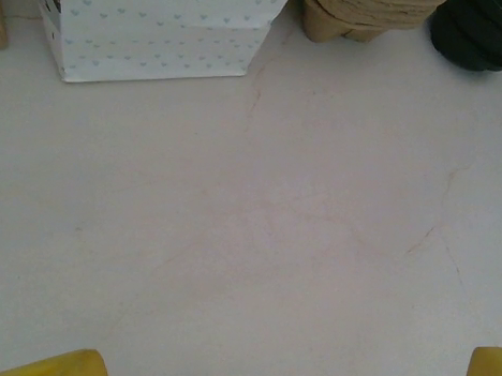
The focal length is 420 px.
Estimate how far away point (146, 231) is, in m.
0.230
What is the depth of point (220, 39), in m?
0.238
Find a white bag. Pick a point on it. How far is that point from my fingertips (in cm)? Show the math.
Where the fingertips would meet: at (286, 370), depth ≈ 9.4 cm
White bag: at (132, 18), depth ≈ 20.3 cm
Ahead = object depth − fingertip depth = 20.3 − 9.4 = 10.9 cm
Right of the fingertips ≈ -7.3 cm
Down from the fingertips ≈ -13.0 cm
Total distance = √(ahead² + right² + down²) = √(10.9² + (-7.3)² + (-13.0)²) = 18.5 cm
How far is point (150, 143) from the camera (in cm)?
24.6
